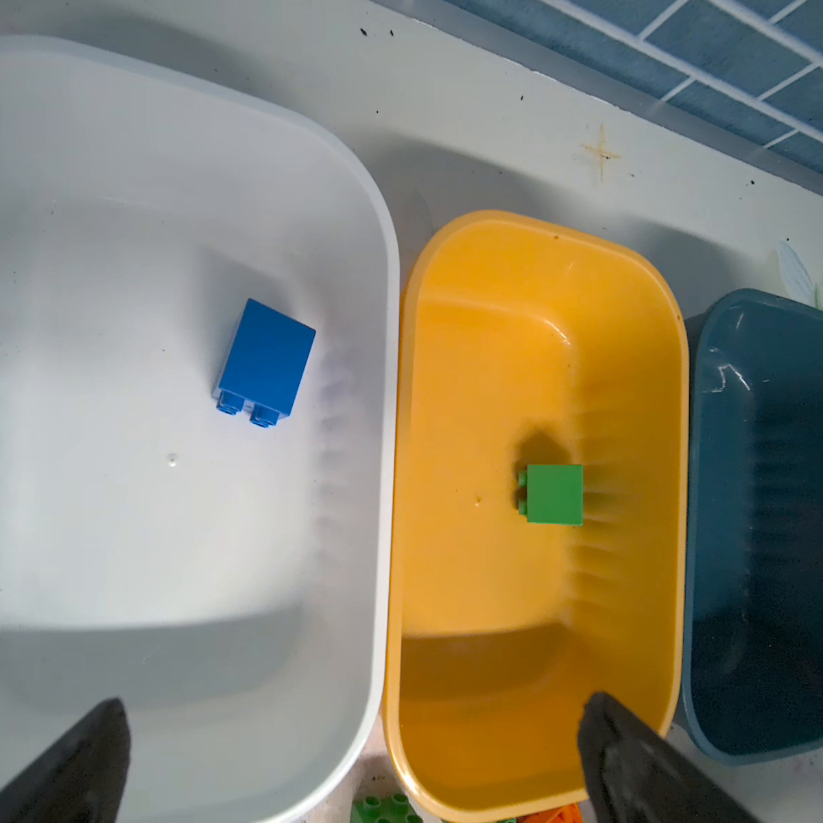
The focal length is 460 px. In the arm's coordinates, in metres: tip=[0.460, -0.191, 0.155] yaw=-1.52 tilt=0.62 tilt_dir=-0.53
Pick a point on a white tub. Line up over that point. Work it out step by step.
White tub: pixel (92, 541)
Spot straight below the gripper: (247, 567)
Offset right in the image: about -0.065 m
Offset up in the image: about 0.016 m
Image right, in the arm's axes = (cos(yaw), sin(yaw)) = (cos(-1.52), sin(-1.52)) = (0.051, -0.999)
Image up, in the arm's axes = (-sin(yaw), cos(yaw)) = (0.999, 0.051)
Move = offset right * image right + offset up * image up = -0.065 * (0.051, -0.999) + 0.016 * (0.999, 0.051) = (0.013, 0.066) m
New position = tip + move = (0.460, -0.191) + (0.013, 0.066) = (0.473, -0.125) m
Length of the move = sqrt(0.013^2 + 0.066^2) = 0.067 m
Lined up already (within 0.02 m)? 0.067 >= 0.02, so no
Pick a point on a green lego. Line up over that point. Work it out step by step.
Green lego: pixel (555, 484)
Spot straight below the gripper: (247, 567)
Offset right in the image: about 0.163 m
Offset up in the image: about 0.034 m
Image right, in the arm's axes = (cos(yaw), sin(yaw)) = (cos(-1.52), sin(-1.52)) = (0.051, -0.999)
Image up, in the arm's axes = (-sin(yaw), cos(yaw)) = (0.999, 0.051)
Move = offset right * image right + offset up * image up = 0.163 * (0.051, -0.999) + 0.034 * (0.999, 0.051) = (0.042, -0.161) m
New position = tip + move = (0.460, -0.191) + (0.042, -0.161) = (0.502, -0.352) m
Length of the move = sqrt(0.042^2 + (-0.161)^2) = 0.166 m
Lined up already (within 0.02 m)? 0.166 >= 0.02, so no
